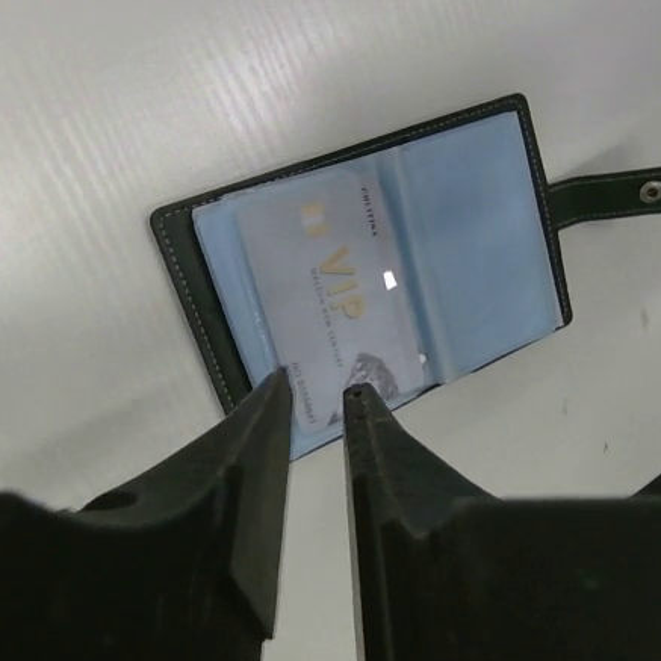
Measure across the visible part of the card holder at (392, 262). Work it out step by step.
Real size ≈ 10.0 cm
Opposite edges: (390, 134), (479, 366)
Size in the image = √((479 - 390)² + (366 - 134)²) = 248 px
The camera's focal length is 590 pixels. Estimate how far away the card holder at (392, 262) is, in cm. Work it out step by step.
Distance from the camera = focal length × real size / size in the image = 590 × 10.0 / 248 = 23.8 cm
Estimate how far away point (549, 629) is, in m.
0.029
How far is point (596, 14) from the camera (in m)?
0.257
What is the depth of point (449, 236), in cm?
23.5
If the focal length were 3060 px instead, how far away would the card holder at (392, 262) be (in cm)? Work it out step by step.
Distance from the camera = focal length × real size / size in the image = 3060 × 10.0 / 248 = 123.4 cm
